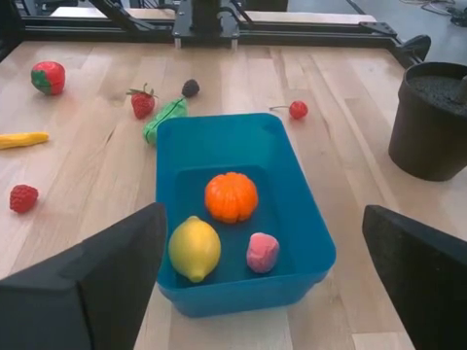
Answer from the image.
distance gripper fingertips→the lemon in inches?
about 6 inches
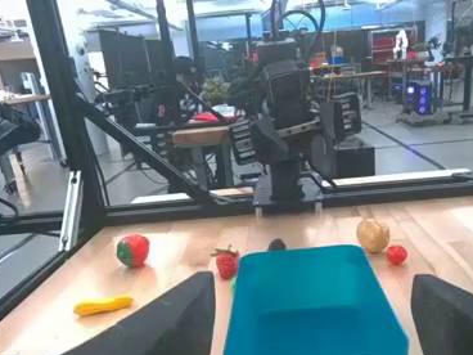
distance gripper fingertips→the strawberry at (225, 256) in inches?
about 17 inches
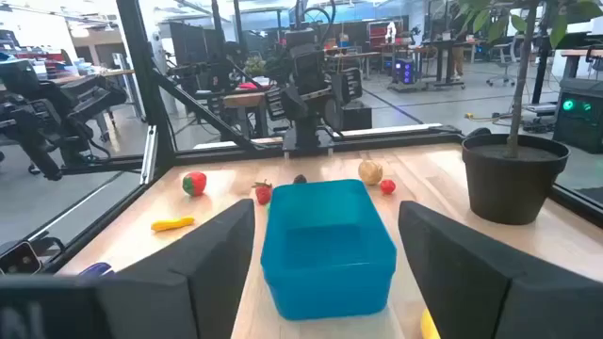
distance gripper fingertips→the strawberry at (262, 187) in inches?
about 17 inches
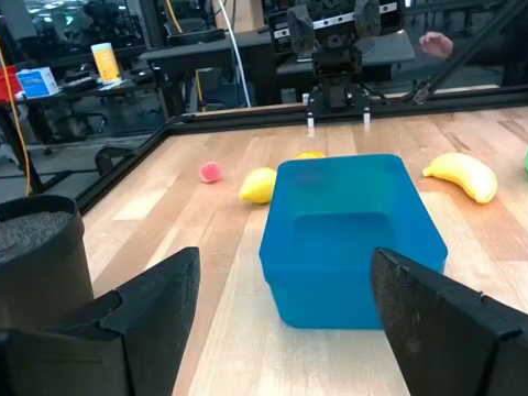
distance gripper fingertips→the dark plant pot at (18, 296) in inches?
about 9 inches
